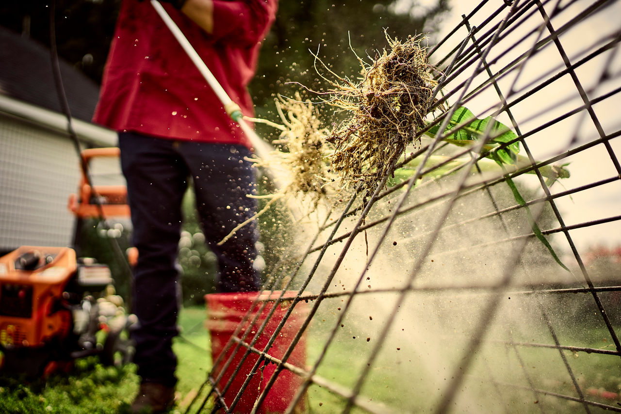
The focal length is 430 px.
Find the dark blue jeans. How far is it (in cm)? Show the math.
Pixel: (163, 231)
Edges: (159, 382), (197, 142)
Apparent span = √((197 − 159)² + (382 − 142)²) = 243 px
True span ≈ 67.1 cm
Distance from the camera = focal length × true span / apparent span = 430 × 67.1 / 243 = 118.7 cm
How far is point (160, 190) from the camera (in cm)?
119.8
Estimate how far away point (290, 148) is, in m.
1.009
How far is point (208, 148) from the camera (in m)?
1.199
